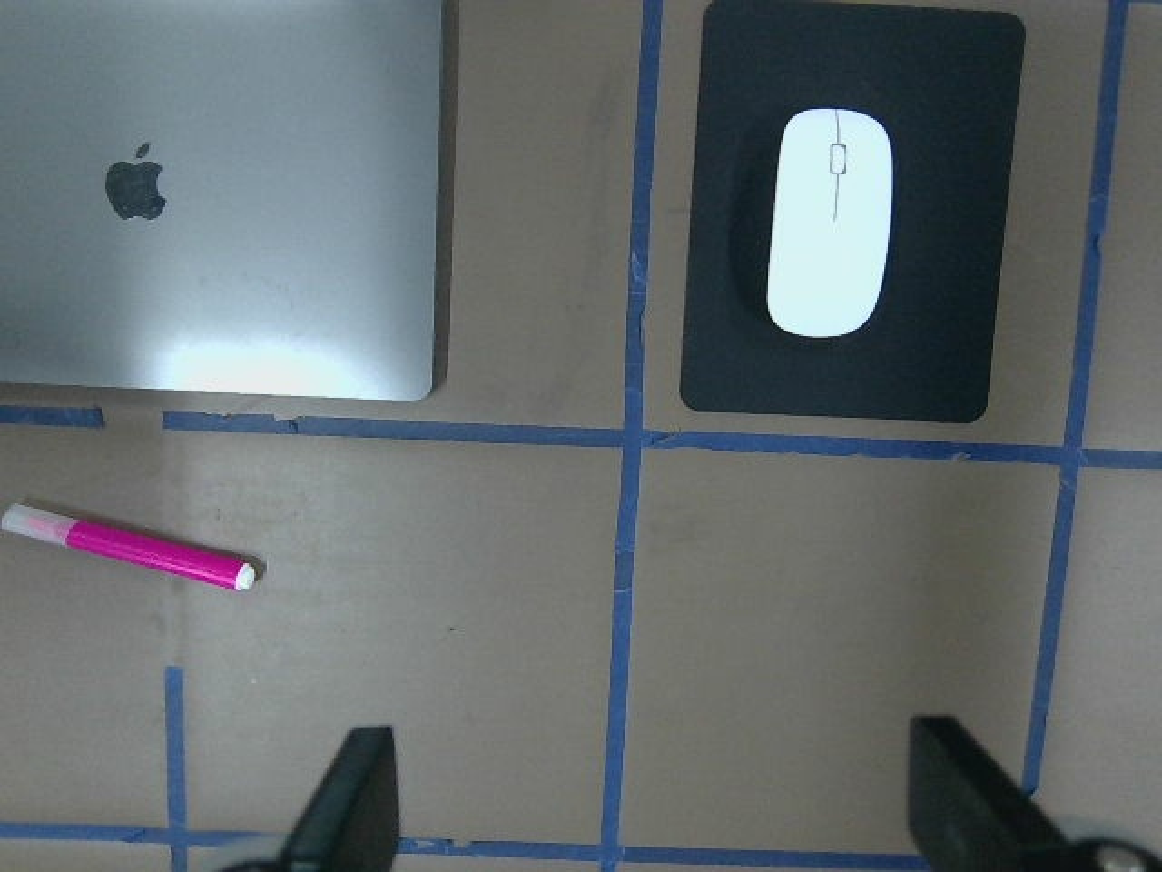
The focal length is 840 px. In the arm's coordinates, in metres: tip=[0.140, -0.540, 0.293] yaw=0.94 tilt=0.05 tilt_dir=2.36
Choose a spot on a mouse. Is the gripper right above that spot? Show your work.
Mouse: pixel (830, 222)
Spot straight below the gripper: (604, 508)
Offset right in the image ≈ 0.113 m
Offset up in the image ≈ 0.144 m
Image right, in the arm's axes = (cos(yaw), sin(yaw)) = (cos(0.94), sin(0.94)) = (0.590, 0.808)
Image up, in the arm's axes = (-sin(yaw), cos(yaw)) = (-0.808, 0.590)
Move = offset right × image right + offset up × image up = 0.113 × (0.590, 0.808) + 0.144 × (-0.808, 0.590) = (-0.050, 0.176) m
Goal = tip + move = (0.140, -0.540) + (-0.050, 0.176) = (0.090, -0.364) m
Length of the move = √((-0.050)² + 0.176²) = 0.183 m
Lined up (within 0.02 m)? 0.183 ≥ 0.02, so no
